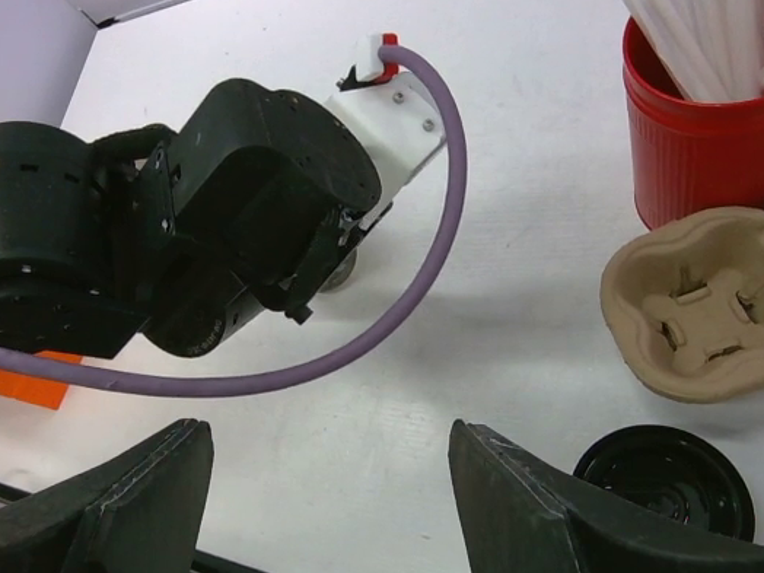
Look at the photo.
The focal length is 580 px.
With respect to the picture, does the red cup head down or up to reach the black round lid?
down
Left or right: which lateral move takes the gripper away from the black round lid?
left
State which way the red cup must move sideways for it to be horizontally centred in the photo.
left
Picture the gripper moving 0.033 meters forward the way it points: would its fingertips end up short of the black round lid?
yes
